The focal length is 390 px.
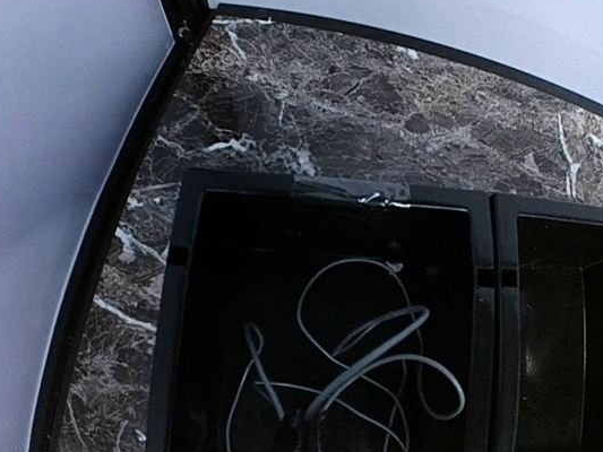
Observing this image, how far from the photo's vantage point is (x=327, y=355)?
195 mm

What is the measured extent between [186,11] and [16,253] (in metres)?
0.239

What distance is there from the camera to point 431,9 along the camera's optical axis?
257mm

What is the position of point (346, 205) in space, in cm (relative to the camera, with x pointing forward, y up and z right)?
(13.9, 0.8, 1.6)

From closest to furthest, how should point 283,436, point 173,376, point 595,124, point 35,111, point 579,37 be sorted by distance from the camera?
point 283,436
point 173,376
point 35,111
point 579,37
point 595,124

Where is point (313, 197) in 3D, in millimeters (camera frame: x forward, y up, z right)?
(139, 10, 4)

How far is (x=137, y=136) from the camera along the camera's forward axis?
290 millimetres

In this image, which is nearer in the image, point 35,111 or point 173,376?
point 173,376

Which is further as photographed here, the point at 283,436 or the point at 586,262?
the point at 586,262

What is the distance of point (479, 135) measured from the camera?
0.784 feet

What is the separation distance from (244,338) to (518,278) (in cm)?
13.6

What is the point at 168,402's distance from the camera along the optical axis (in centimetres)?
11.6

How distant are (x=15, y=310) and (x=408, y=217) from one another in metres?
0.237

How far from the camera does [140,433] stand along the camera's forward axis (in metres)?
0.182

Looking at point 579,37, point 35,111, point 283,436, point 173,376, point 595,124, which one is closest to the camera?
point 283,436

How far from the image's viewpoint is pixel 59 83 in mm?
198

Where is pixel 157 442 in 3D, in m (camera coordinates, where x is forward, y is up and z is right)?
(0.112, -0.074, -0.049)

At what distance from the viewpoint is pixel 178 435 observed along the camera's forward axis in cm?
12.0

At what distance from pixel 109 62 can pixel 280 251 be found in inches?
7.40

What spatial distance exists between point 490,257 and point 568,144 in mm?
183

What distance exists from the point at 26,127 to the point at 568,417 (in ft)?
1.202

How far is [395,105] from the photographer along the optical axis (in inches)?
9.65

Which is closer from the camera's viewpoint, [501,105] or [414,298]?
[414,298]
